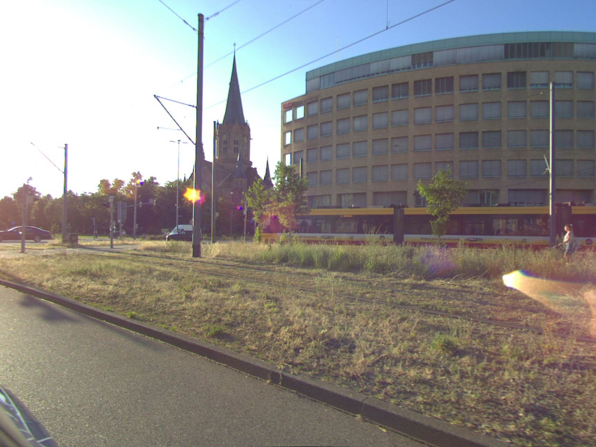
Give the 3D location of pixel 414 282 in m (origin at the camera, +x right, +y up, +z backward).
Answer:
(2.95, -1.44, -9.34)

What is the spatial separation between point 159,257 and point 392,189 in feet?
121

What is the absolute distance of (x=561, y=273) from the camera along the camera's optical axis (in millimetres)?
8033

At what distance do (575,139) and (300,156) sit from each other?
36.2 meters

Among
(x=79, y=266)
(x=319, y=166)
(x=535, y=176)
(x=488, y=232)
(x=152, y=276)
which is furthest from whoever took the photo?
(x=319, y=166)

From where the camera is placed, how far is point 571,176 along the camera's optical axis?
144ft

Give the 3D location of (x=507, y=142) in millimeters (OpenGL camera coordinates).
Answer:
(25692, 9699, -44770)

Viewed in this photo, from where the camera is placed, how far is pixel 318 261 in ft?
43.1

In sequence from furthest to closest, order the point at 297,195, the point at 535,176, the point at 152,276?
the point at 535,176
the point at 297,195
the point at 152,276

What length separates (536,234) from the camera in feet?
84.2

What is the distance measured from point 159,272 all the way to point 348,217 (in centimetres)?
2140

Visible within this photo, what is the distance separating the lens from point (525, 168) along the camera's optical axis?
44.3 meters

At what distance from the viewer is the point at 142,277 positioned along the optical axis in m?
10.3

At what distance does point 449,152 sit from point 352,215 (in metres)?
22.6

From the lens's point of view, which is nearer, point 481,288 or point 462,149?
point 481,288

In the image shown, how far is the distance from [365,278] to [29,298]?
7.80 metres

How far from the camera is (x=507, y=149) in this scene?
4455 cm

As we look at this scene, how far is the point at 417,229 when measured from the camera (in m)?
28.8

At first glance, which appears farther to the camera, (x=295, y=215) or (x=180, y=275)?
(x=295, y=215)

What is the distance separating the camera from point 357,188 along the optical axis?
5131 centimetres

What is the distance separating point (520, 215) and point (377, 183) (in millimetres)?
24889

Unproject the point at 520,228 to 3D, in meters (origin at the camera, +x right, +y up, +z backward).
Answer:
(15.78, -0.37, -25.78)

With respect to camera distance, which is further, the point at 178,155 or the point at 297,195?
the point at 178,155
